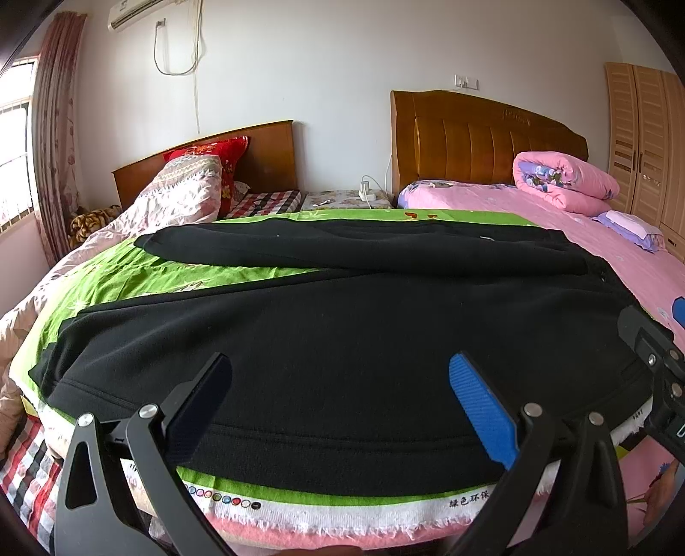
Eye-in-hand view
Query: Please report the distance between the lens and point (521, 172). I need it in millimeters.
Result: 1260 millimeters.
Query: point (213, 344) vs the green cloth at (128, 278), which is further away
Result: The green cloth at (128, 278).
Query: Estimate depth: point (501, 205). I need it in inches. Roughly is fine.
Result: 39 inches.
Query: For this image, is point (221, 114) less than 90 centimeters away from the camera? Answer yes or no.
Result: No.
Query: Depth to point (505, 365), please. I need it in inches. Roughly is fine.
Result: 7 inches.
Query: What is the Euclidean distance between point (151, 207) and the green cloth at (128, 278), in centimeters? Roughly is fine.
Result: 110 centimeters.
